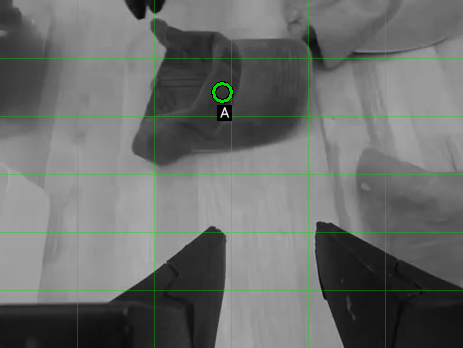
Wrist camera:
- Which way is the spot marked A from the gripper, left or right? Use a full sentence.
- The lateral correction needed for the spot marked A is to the left.
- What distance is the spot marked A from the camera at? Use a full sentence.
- From where the picture was taken, the spot marked A is about 31.2 centimeters away.
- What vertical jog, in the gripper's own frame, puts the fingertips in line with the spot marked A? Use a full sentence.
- In the wrist view, the vertical jog that puts the tool tip in line with the spot marked A is 2.9 centimeters up.
